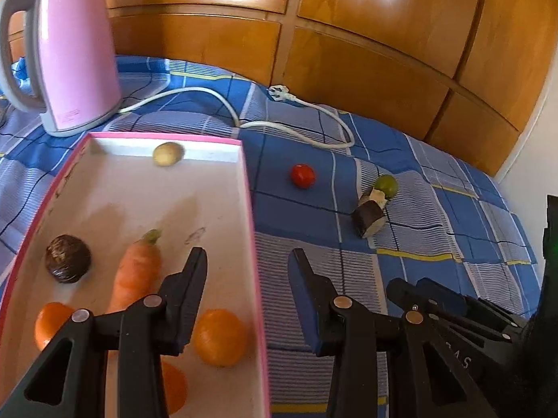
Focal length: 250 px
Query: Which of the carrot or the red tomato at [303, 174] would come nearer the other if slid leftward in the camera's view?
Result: the red tomato
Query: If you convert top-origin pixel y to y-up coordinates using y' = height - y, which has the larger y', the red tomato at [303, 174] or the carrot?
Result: the red tomato
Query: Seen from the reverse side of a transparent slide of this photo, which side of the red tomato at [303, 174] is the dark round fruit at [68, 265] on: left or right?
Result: right
